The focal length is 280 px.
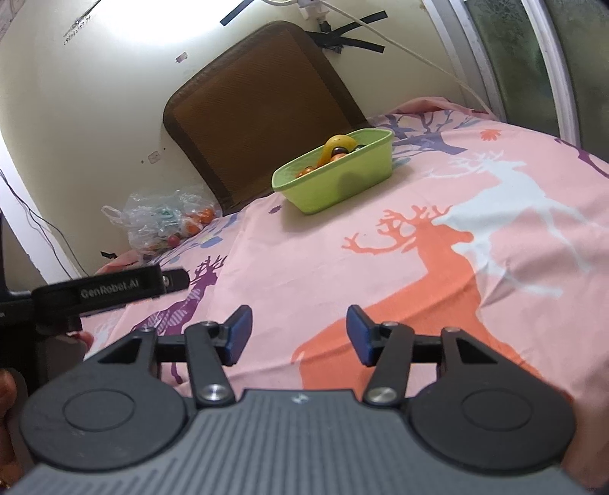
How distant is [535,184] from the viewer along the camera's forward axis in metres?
0.183

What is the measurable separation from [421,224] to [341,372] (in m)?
0.142

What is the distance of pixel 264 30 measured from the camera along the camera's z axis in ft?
1.552

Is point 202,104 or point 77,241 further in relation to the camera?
point 77,241

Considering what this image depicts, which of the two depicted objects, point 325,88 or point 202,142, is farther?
point 202,142

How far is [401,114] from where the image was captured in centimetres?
54.6

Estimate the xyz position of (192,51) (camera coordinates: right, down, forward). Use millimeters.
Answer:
(-237, -434, 506)

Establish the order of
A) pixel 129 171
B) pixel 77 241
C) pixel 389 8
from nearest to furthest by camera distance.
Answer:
pixel 389 8
pixel 129 171
pixel 77 241

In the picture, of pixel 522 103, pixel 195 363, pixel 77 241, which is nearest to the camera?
pixel 195 363

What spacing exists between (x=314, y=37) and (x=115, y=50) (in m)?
0.506

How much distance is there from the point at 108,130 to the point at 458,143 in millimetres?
788

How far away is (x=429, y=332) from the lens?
15.0 centimetres

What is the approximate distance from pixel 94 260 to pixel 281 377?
0.921 meters

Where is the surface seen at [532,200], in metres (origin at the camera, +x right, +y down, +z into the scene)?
(0.194, -0.036, 0.172)

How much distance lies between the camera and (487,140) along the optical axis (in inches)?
11.40

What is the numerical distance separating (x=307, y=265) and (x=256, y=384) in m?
0.123

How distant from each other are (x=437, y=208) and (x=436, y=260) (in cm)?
6.8

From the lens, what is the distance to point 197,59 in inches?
20.29

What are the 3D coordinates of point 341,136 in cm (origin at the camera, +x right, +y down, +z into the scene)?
(6.5, -15.5, 38.9)

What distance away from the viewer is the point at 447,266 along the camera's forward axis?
0.592 ft

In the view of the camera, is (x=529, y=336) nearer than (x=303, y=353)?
Yes

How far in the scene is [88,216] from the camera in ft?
2.353

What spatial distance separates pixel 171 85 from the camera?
54.5 centimetres
